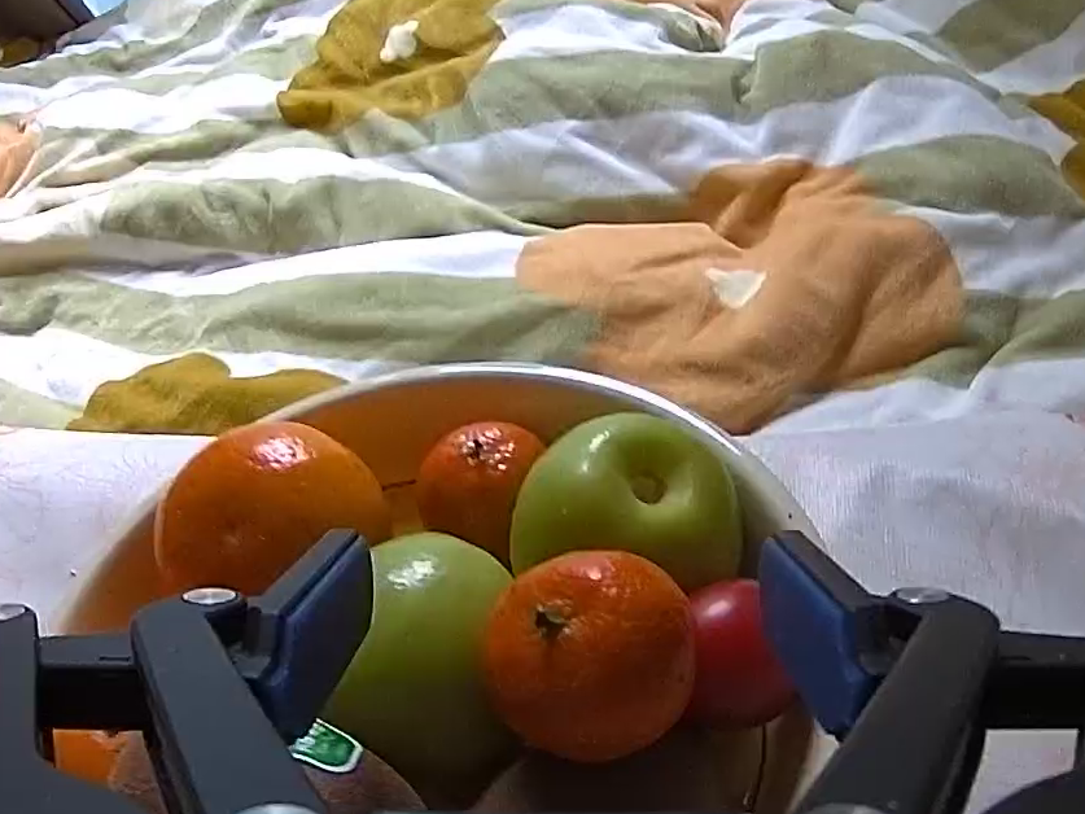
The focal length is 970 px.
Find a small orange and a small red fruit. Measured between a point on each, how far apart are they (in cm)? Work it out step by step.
Small orange: at (590, 638), depth ≈ 15.9 cm
Small red fruit: at (740, 686), depth ≈ 17.7 cm
Offset across the image ≈ 3.5 cm
Depth offset = 17.7 − 15.9 = 1.8 cm
Straight-line distance = √(offset across the image² + depth offset²) = √(3.5² + 1.8²) = 3.9 cm
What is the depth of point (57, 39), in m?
1.464
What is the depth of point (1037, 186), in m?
0.590
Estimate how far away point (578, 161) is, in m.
0.728
